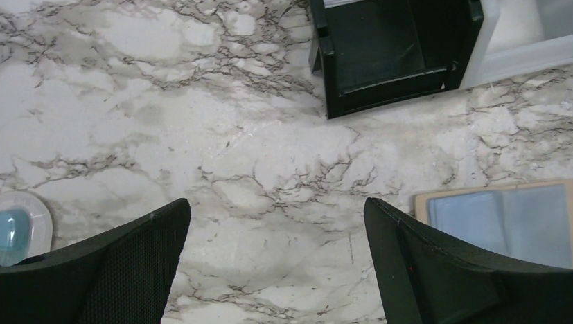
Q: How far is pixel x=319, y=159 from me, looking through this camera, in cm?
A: 29.2cm
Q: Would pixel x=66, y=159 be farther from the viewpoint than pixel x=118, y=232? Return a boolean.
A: true
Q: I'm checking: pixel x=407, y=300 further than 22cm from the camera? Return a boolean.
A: false
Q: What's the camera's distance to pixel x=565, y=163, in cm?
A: 28.9cm
